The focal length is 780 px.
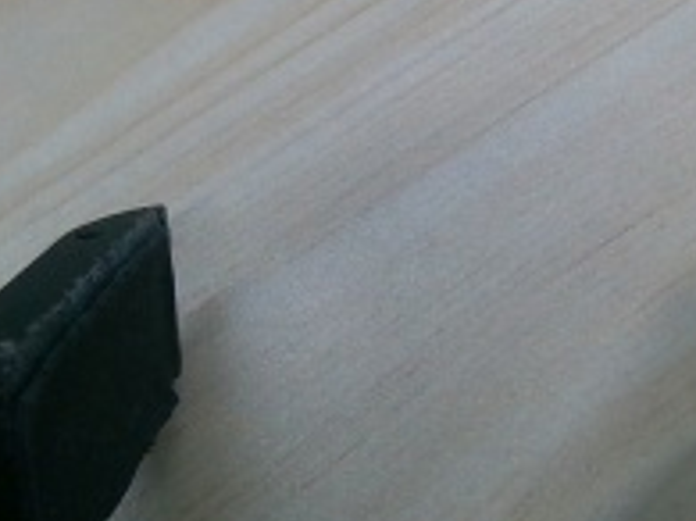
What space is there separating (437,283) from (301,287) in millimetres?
20

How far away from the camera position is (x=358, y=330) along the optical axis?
11.3 centimetres

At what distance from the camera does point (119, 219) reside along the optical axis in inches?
3.60

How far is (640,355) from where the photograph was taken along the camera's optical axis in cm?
10.8

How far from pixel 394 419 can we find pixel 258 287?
28 mm

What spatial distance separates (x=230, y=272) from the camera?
118 millimetres

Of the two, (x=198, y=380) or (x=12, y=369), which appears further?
(x=198, y=380)

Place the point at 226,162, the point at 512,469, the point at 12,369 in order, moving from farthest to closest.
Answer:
the point at 226,162
the point at 512,469
the point at 12,369

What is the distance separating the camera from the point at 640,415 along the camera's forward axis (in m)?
0.105

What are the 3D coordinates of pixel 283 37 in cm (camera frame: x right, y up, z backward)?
(-1.1, 3.9, -13.3)

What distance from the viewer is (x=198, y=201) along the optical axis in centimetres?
12.3

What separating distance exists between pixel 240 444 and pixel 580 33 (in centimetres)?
8.6

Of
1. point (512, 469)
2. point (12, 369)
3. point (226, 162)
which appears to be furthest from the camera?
point (226, 162)

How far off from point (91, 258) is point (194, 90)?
5.6 centimetres

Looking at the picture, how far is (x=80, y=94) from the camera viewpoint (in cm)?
13.2

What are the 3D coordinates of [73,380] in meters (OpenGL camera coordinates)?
(-0.024, -0.011, -0.072)

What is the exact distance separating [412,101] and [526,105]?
19 millimetres

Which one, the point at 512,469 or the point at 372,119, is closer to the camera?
the point at 512,469

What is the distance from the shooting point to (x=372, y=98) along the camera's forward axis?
0.127 metres

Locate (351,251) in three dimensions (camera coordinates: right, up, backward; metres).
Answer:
(0.001, 0.001, -0.117)

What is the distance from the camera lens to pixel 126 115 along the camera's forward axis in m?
0.130

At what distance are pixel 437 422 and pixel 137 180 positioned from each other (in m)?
0.060
